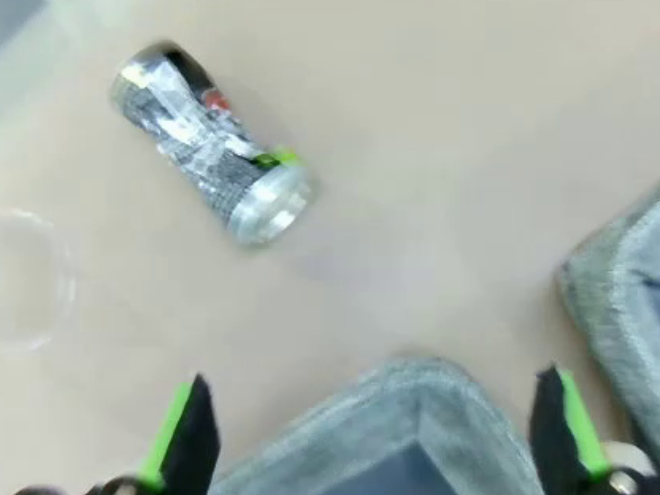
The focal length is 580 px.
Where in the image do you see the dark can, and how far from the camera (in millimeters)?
[211,146], 283 millimeters

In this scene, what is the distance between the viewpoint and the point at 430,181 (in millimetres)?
298

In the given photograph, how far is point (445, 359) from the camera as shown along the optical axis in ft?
0.922

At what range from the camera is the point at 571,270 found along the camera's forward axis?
261 mm

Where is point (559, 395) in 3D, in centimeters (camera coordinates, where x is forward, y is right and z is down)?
(12.2, 5.2, 3.4)

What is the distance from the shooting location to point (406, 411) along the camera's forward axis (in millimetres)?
274

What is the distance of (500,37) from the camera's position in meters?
0.300

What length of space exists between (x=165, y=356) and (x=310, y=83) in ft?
0.577

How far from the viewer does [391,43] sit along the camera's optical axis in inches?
12.28

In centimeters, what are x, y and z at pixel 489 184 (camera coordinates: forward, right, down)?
(29.1, 8.3, -3.3)

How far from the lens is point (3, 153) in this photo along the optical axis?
1.188ft

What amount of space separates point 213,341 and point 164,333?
0.102ft

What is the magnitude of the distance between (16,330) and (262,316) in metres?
0.175

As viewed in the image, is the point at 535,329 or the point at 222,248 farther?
the point at 222,248

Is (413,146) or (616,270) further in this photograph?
(413,146)

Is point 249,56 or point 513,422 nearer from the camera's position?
point 513,422

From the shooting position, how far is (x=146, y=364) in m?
0.317

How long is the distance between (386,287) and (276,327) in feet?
0.204
